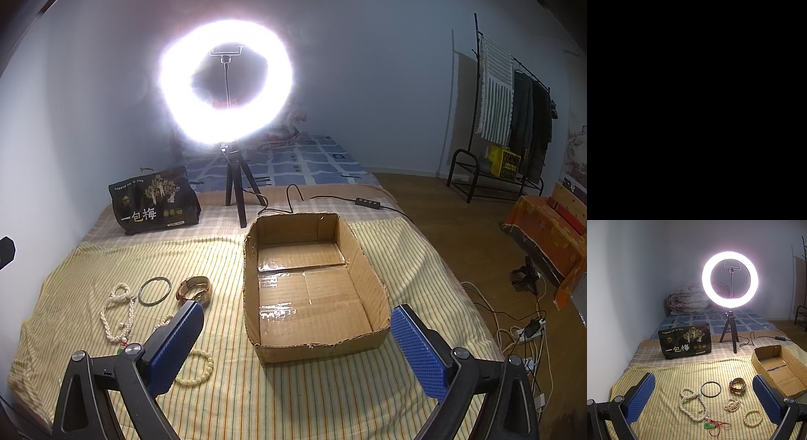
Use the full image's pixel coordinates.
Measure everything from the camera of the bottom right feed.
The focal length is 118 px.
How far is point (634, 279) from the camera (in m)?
0.585
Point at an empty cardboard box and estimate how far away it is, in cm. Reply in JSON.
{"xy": [782, 369], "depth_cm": 41.0}
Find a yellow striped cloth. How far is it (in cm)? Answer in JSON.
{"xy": [668, 431], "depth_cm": 24.9}
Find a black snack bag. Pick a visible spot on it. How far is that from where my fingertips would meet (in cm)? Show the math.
Where the fingertips would meet: pixel (702, 371), depth: about 13.1 cm
Black snack bag: pixel (686, 342), depth: about 54.3 cm
Ahead = object depth - fingertip depth = 54.3 - 13.1 = 41.2 cm
Right of the fingertips: about -7.5 cm
Down from the fingertips: about -3.0 cm
Distance = sqrt(ahead^2 + right^2 + down^2) = sqrt(41.2^2 + (-7.5)^2 + (-3.0)^2) = 42.0 cm
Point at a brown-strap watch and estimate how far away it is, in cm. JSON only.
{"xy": [738, 386], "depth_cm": 38.3}
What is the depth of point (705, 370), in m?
0.469
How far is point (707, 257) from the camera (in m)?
1.331
